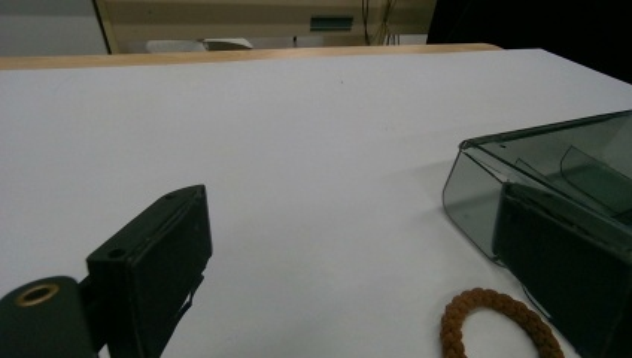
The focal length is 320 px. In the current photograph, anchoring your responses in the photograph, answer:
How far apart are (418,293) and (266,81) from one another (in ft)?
0.84

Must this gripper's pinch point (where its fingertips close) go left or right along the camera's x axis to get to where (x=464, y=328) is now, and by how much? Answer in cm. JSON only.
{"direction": "right", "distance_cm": 5.7}

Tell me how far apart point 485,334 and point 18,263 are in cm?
21.4

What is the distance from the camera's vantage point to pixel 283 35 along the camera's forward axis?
1.40 m

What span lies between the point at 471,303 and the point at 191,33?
1.39m

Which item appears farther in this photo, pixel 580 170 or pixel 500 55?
pixel 500 55

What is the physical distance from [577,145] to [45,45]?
4.637 ft

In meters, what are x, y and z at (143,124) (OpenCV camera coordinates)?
(-0.132, -0.041, 0.247)

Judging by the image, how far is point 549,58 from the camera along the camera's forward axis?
517mm

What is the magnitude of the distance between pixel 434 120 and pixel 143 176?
25.0 cm

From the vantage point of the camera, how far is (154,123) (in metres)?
0.25

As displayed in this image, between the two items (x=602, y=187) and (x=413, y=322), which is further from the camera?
(x=602, y=187)

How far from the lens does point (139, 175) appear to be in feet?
0.66

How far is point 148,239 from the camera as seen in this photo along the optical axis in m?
0.06

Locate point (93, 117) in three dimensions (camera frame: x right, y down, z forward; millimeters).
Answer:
(-172, -47, 248)

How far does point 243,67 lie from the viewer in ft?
1.17

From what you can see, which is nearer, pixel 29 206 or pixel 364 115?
pixel 29 206

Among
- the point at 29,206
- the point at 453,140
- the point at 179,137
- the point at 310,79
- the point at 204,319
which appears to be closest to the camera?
the point at 204,319

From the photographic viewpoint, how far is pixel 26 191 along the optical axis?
0.18 meters

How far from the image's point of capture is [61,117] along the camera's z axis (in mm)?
243

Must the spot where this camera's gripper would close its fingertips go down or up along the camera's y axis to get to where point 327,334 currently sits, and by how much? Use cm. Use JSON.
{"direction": "down", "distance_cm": 6.0}

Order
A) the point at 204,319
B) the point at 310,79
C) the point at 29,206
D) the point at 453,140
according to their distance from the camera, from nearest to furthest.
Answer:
the point at 204,319 → the point at 29,206 → the point at 453,140 → the point at 310,79

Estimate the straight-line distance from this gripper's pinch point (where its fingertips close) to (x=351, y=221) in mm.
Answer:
81

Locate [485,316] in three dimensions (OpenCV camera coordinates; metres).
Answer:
(0.080, 0.065, 0.150)

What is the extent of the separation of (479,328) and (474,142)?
100 millimetres

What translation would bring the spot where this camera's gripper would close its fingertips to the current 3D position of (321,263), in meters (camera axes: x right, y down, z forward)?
(-0.007, 0.037, 0.053)

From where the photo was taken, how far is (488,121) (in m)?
0.32
